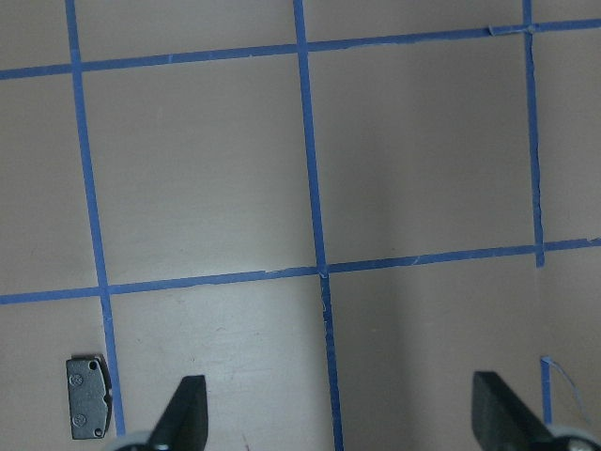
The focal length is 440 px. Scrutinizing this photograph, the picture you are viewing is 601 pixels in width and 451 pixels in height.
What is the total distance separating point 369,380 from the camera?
488mm

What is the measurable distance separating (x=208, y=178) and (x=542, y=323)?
40.5 cm

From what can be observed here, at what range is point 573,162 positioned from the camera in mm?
479

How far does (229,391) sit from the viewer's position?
0.486 m

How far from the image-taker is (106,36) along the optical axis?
0.459 meters

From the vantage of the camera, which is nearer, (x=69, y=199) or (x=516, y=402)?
(x=516, y=402)

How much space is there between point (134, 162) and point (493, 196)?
39.2 cm

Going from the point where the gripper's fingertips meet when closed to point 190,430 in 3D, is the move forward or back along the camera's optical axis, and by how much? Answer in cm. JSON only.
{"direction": "back", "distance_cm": 3.5}

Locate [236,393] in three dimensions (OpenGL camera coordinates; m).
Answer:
(-0.075, -0.185, -0.486)

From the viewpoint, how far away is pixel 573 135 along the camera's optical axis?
18.79 inches

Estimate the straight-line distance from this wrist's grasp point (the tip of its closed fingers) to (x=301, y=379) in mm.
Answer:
345

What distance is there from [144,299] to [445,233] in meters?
0.339

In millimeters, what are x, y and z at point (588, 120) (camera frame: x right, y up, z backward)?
(313, 117, -477)

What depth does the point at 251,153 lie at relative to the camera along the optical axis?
1.544 ft

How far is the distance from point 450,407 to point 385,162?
28.6cm

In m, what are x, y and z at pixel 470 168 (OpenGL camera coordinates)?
(0.183, 0.064, -0.477)

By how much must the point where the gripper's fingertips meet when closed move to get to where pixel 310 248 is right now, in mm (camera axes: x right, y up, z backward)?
(-4, 34, -318)

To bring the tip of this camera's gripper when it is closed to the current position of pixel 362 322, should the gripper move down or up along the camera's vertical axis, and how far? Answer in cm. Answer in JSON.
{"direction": "down", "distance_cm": 4.9}

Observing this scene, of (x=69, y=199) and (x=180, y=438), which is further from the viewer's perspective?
(x=69, y=199)

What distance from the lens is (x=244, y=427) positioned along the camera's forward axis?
1.602ft

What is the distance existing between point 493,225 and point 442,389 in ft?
0.633

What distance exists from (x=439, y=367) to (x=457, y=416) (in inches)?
2.41

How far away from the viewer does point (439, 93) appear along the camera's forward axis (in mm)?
471

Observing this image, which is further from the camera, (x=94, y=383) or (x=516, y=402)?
(x=94, y=383)

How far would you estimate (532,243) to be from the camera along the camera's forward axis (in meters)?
0.483
